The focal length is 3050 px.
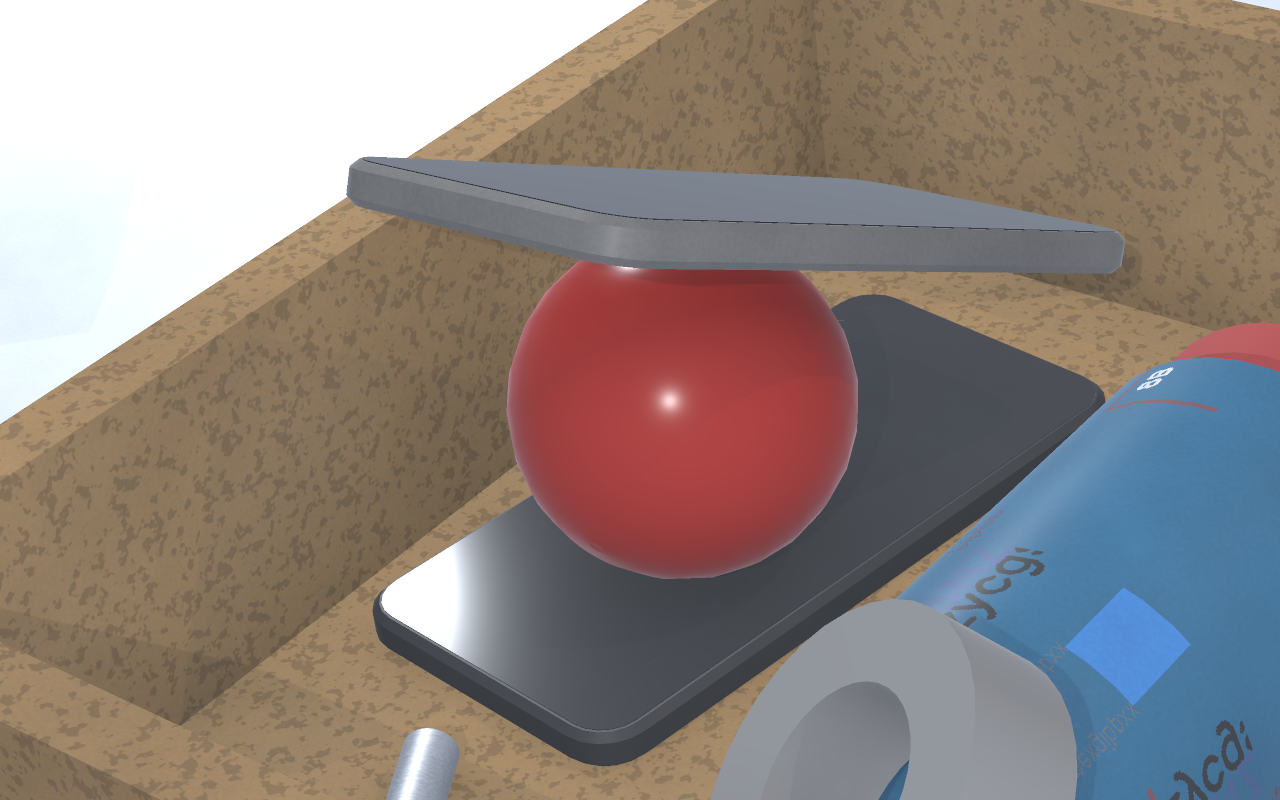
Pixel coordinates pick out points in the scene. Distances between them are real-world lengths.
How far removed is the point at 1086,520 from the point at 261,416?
16.9cm

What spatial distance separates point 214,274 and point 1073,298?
0.205 metres

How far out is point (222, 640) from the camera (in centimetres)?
58.2

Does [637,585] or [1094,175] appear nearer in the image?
[637,585]

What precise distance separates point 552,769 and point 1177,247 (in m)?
0.191

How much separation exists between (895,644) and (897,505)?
178mm

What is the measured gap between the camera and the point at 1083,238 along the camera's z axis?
22.99 inches

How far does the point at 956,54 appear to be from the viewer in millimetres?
665

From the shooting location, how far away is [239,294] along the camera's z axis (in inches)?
22.43

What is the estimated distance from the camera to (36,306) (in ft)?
2.377

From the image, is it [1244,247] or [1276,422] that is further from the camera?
[1244,247]

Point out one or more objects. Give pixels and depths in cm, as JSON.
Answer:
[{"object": "phone", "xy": [728, 219], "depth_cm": 51.2}]

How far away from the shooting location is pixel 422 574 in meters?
0.599

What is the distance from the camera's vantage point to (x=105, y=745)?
46.0 cm

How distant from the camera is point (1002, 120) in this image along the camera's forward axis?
666mm

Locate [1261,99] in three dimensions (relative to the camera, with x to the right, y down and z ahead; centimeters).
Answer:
(12.6, -6.1, 62.0)

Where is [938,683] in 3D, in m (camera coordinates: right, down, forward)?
(0.040, 0.038, 0.413)

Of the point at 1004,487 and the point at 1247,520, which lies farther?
the point at 1004,487
